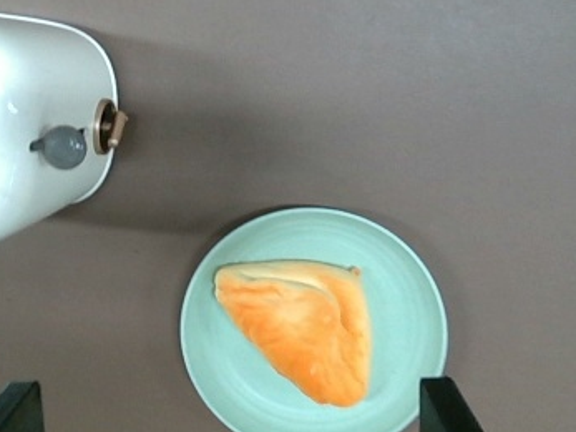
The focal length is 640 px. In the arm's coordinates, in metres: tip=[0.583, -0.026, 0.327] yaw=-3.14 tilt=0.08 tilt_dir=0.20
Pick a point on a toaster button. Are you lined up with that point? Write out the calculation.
Toaster button: pixel (60, 148)
Spot straight below the gripper: (303, 164)
Offset right in the image ~ -0.123 m
Offset up in the image ~ 0.032 m
Image right, in the arm's axes = (cos(yaw), sin(yaw)) = (cos(-3.14), sin(-3.14)) = (-1.000, -0.002)
Image up, in the arm's axes = (-sin(yaw), cos(yaw)) = (0.002, -1.000)
Move = offset right * image right + offset up * image up = -0.123 * (-1.000, -0.002) + 0.032 * (0.002, -1.000) = (0.123, -0.032) m
Goal = tip + move = (0.583, -0.026) + (0.123, -0.032) = (0.706, -0.058) m
Distance to move = sqrt(0.123**2 + (-0.032)**2) = 0.127 m
Lined up (within 0.02 m)? 0.127 >= 0.02, so no
